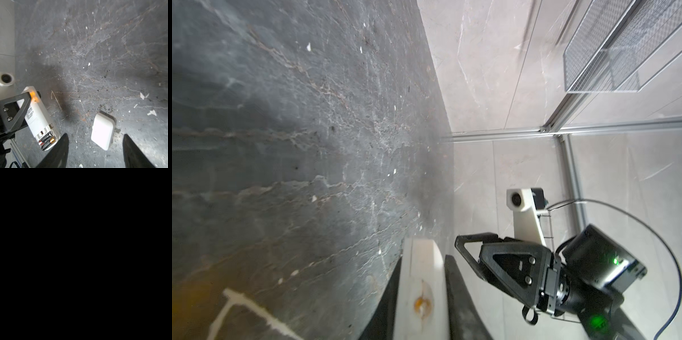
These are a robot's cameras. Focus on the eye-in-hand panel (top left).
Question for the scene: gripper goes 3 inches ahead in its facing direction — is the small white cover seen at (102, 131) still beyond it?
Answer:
no
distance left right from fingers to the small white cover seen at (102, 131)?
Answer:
right: 0.5 inches
